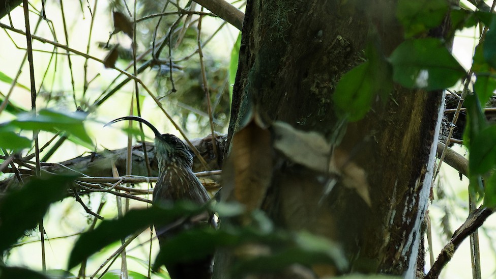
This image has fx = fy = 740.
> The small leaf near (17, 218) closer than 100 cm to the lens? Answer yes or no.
yes
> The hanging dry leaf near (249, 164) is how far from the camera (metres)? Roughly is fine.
0.69
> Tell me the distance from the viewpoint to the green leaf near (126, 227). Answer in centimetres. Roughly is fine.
56
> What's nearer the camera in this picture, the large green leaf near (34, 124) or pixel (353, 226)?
large green leaf near (34, 124)
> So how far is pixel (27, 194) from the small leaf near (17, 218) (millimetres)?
20
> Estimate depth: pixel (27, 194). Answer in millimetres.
571
